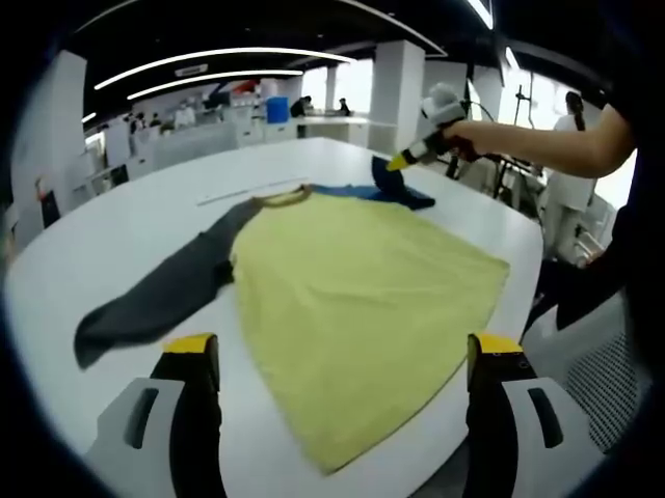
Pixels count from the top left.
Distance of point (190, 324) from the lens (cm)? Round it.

19

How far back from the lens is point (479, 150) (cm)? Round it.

28

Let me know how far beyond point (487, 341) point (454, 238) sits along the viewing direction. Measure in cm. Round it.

27

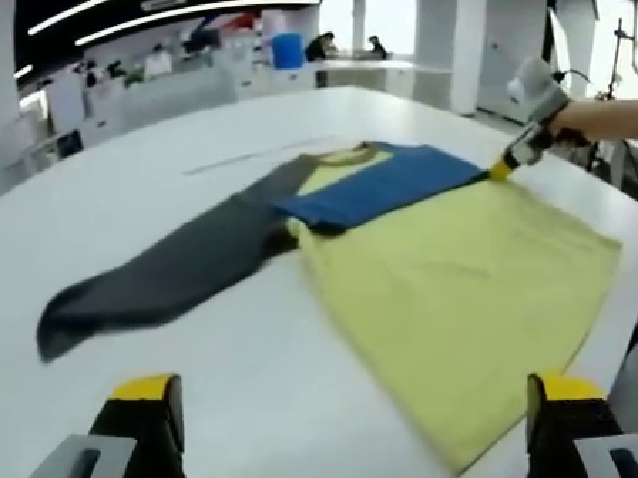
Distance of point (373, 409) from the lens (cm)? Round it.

16

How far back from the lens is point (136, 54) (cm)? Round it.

449

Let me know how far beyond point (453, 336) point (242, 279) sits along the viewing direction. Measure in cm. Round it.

6

